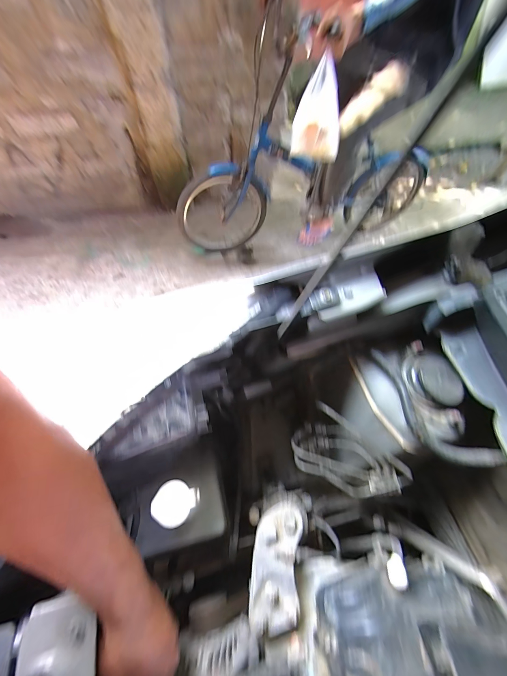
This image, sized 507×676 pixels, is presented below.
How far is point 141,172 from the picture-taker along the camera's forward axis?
1.636m

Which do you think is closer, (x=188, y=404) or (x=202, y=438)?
(x=188, y=404)

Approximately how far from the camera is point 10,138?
139.7 cm

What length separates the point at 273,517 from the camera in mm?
411

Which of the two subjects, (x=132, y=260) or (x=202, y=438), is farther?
(x=132, y=260)

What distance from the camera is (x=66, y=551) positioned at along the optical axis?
0.804 feet

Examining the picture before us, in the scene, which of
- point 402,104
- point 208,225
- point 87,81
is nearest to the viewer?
point 402,104

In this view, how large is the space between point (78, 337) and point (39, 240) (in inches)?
28.31

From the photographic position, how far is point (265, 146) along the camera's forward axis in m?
1.205

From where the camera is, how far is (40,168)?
5.041 ft

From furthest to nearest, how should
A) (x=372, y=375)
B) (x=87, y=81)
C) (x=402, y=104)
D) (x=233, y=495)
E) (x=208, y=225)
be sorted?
(x=208, y=225)
(x=87, y=81)
(x=402, y=104)
(x=233, y=495)
(x=372, y=375)

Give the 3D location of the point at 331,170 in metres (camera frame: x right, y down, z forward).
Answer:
(0.340, -0.733, 1.188)

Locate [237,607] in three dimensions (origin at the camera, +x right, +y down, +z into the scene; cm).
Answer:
(-2.4, 41.9, 42.3)

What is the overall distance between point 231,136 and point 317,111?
0.886 metres

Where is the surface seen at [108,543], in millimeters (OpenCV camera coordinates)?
(-143, 203, 268)

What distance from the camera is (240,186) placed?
1335mm

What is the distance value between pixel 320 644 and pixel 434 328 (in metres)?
0.420

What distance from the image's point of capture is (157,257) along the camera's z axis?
1.628 metres

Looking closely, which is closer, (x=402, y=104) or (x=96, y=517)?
(x=96, y=517)

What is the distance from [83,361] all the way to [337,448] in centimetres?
148.3

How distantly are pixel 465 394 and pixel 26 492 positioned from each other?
49.7 cm

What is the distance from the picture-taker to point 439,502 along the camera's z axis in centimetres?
51.9

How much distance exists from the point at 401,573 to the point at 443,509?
25.9 cm
